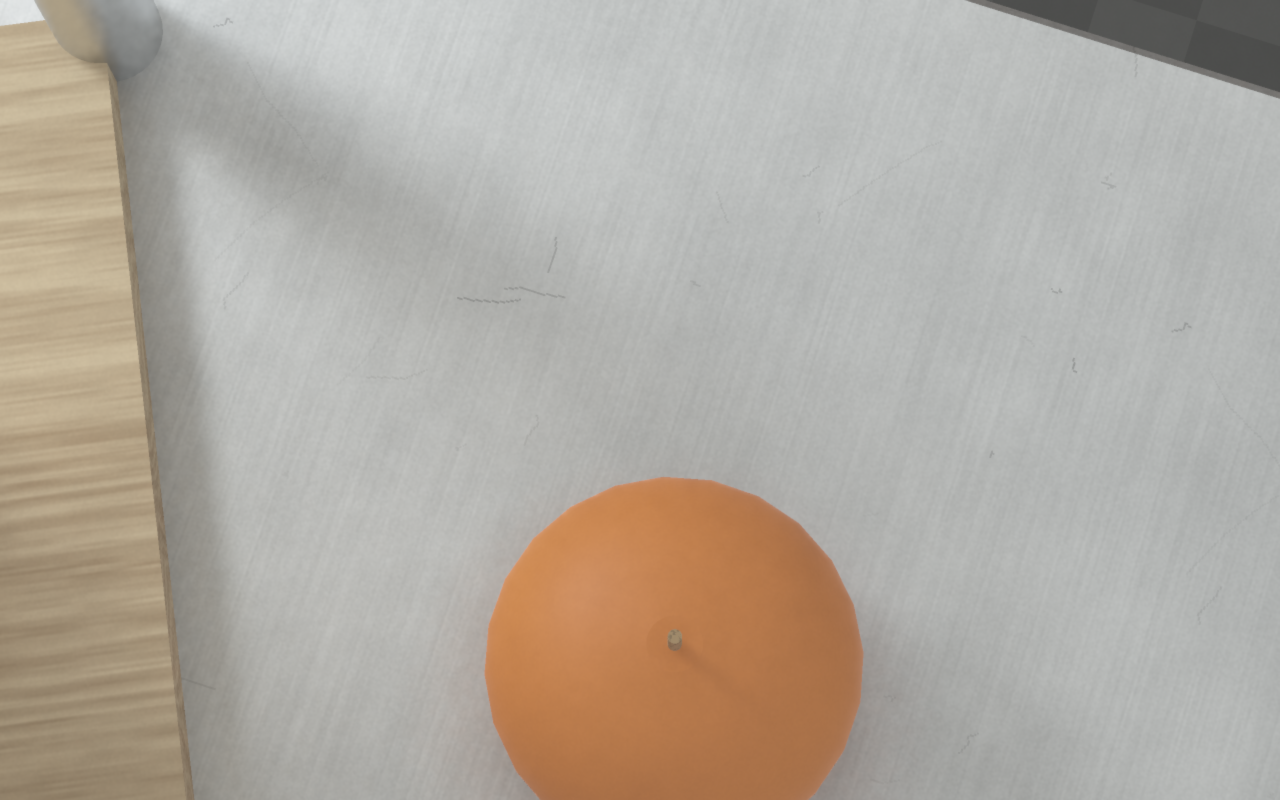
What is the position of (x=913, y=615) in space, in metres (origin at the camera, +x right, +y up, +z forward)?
(0.053, -0.042, 0.682)

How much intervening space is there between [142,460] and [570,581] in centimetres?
10.0

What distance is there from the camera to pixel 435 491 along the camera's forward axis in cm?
68.7

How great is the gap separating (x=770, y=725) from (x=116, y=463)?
0.143 meters

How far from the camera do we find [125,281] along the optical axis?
2.240ft

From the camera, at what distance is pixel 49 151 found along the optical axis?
0.688 metres

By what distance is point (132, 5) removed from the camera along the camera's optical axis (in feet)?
2.209

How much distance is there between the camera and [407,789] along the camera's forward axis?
676mm

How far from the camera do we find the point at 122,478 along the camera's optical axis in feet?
2.215

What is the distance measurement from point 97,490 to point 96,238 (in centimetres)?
5.0

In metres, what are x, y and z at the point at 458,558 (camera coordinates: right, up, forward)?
(-0.035, -0.031, 0.685)

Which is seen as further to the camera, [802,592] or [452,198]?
[452,198]

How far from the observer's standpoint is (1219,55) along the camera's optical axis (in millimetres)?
1558

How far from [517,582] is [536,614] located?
1.1 centimetres

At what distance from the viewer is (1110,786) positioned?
26.58 inches

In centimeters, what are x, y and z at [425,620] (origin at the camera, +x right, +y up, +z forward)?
(-4.2, -4.3, 68.2)

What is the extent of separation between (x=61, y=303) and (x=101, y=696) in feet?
0.254

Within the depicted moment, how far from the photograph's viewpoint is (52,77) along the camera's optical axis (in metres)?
0.691

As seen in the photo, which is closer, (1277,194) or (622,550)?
(622,550)

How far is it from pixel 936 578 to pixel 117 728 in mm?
160

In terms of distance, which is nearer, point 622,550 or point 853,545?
point 622,550
